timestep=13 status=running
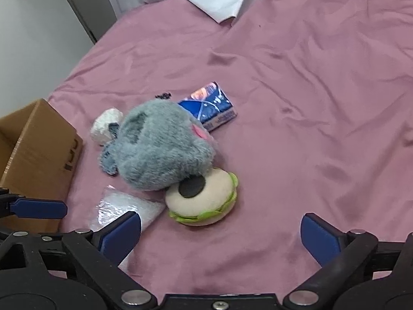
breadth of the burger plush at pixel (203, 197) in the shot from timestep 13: 4.1 cm
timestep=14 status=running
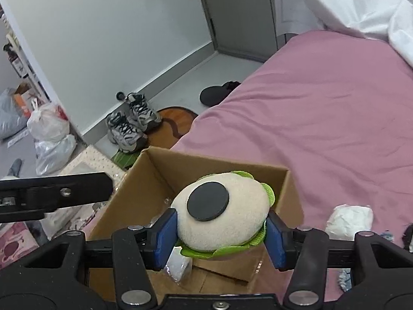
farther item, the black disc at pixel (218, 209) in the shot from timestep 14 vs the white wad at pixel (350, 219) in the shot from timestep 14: the white wad
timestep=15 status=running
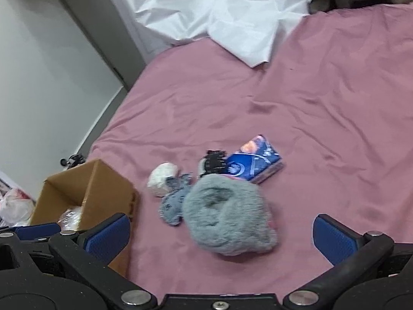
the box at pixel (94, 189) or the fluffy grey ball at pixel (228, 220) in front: the fluffy grey ball
